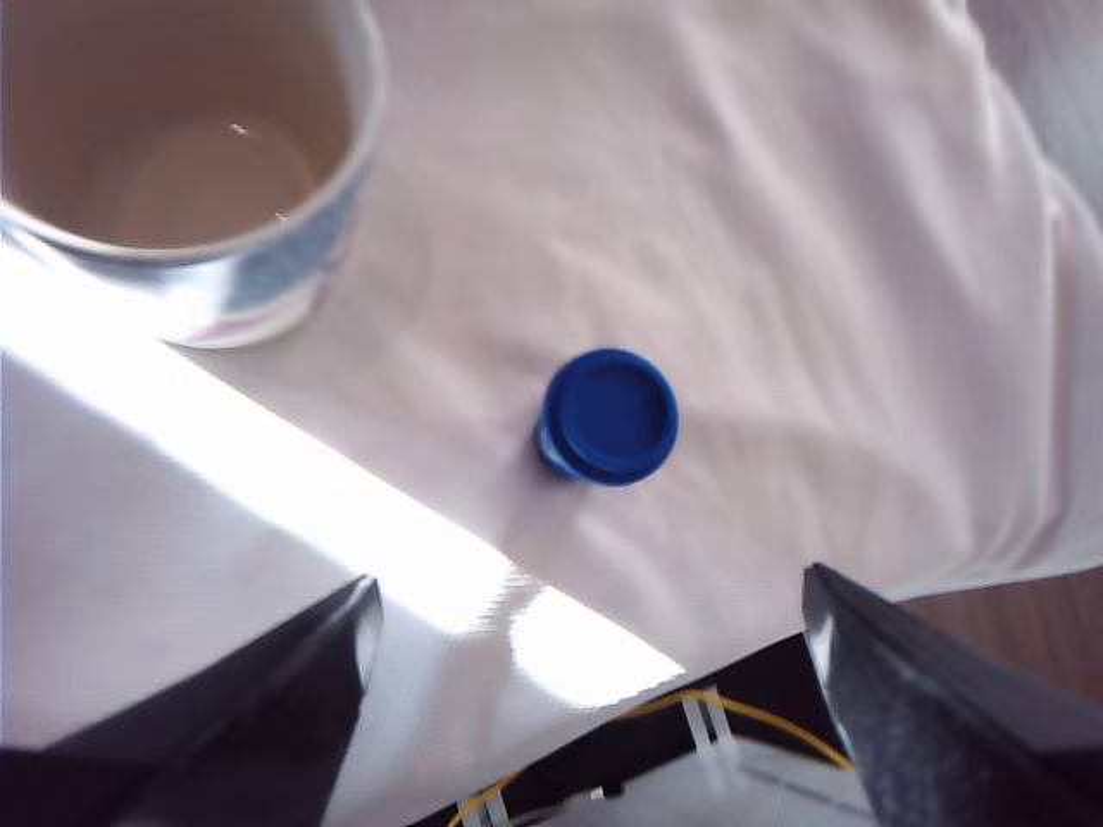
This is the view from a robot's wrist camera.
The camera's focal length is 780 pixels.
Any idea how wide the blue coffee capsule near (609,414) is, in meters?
For the blue coffee capsule near (609,414), the width is 0.034 m.
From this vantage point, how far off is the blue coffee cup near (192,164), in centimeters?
The depth of the blue coffee cup near (192,164) is 20.4 cm.
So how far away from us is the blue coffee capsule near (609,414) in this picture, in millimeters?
Looking through the camera, the blue coffee capsule near (609,414) is about 191 mm away.
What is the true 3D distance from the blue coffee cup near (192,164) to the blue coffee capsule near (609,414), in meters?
The real-world distance between the blue coffee cup near (192,164) and the blue coffee capsule near (609,414) is approximately 0.127 m.
